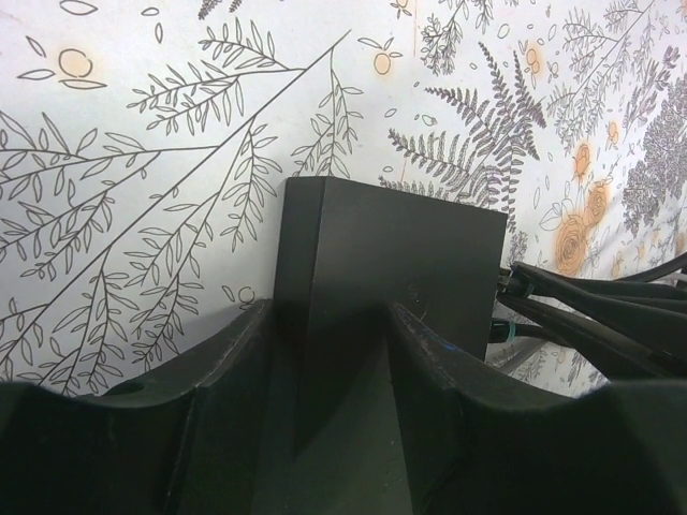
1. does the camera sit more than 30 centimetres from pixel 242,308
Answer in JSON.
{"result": false}
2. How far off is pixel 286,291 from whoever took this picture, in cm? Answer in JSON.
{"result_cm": 14}
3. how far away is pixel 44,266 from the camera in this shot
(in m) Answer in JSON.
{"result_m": 0.11}
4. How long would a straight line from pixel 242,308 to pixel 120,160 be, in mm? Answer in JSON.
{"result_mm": 60}
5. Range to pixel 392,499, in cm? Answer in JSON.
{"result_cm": 17}
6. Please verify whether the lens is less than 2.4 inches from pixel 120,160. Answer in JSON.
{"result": false}
